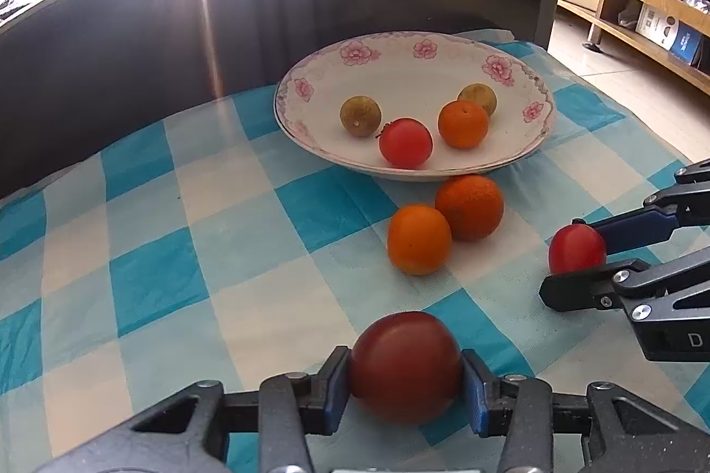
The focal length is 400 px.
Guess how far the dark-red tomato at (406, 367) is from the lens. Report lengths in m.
Looks like 0.12 m.
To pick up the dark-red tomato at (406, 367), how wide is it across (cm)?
Somewhere near 4 cm.
